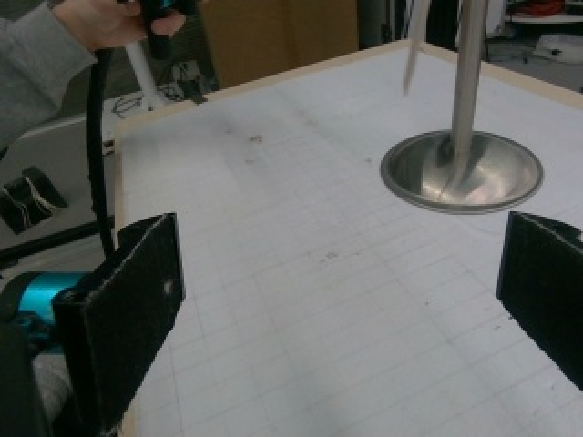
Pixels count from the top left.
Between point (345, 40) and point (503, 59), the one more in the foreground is point (345, 40).
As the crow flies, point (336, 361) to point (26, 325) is 20 cm.
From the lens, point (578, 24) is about 255 cm away.
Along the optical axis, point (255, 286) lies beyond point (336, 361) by 6 cm.
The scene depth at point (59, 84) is 41 cm.
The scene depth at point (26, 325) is 7 cm.
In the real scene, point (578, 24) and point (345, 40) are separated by 171 cm, point to point.
